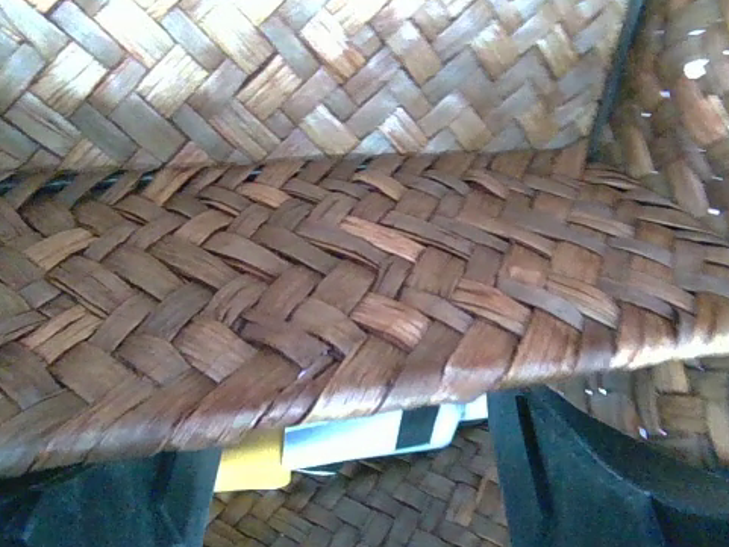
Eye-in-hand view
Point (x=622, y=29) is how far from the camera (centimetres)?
About 14.1 centimetres from the camera.
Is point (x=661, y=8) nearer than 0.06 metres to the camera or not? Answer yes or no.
no
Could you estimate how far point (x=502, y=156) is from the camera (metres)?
The camera is 0.147 metres from point (x=502, y=156).
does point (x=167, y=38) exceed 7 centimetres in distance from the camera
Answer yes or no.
yes
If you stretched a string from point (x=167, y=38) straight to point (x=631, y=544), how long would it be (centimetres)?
Best guess: 11.3 centimetres.
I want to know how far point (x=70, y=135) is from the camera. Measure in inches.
It's about 4.7 inches away.
